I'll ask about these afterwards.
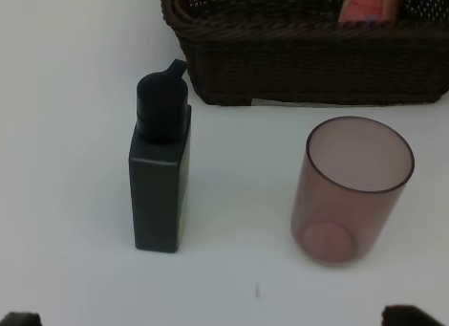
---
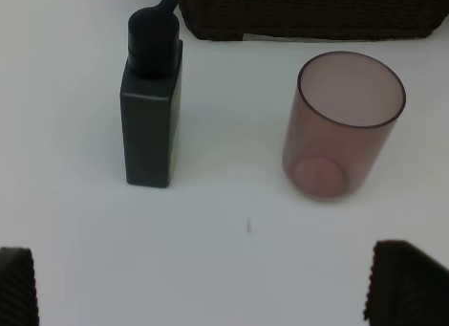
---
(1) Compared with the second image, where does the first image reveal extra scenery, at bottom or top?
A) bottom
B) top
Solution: B
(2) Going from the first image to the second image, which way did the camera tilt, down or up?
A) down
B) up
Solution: A
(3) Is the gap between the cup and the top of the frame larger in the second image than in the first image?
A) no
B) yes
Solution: A
